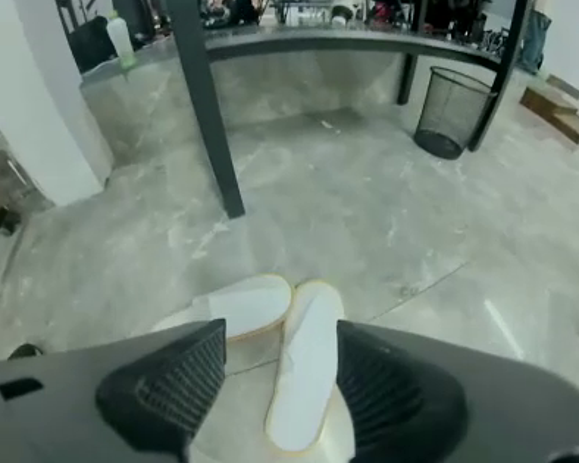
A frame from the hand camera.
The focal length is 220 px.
Depth estimate for the dark table leg near 191,24, please. Use inches. No need to be exact.
It's about 8 inches away.
Give the depth of the point at 451,52 relative to the camera. Use inches. No need to be exact.
Its depth is about 17 inches.
Please compute the straight-line distance between the dark table leg near 191,24 and the point at 331,130. Use inches. No need to be exact.
Straight line: 24 inches.
Please tell me whether the point at 315,194 or the point at 131,271 is farther from the camera.
The point at 315,194, I'd say.
